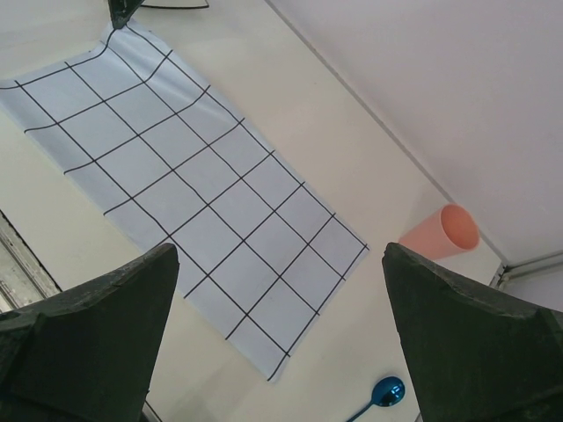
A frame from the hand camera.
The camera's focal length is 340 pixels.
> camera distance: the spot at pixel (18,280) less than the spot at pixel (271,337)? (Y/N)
Y.
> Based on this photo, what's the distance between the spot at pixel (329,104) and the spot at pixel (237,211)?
0.364 metres.
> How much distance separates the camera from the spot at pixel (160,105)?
0.607 metres.
